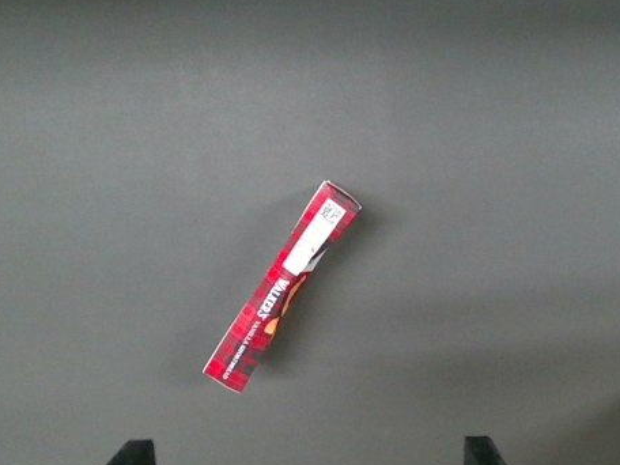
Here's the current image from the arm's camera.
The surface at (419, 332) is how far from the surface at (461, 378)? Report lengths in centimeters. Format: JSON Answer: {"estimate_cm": 7.2}
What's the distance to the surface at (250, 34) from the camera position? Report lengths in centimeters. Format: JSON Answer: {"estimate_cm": 54.8}
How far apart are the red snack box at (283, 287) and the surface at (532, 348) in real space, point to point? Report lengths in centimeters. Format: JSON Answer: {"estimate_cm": 28.8}
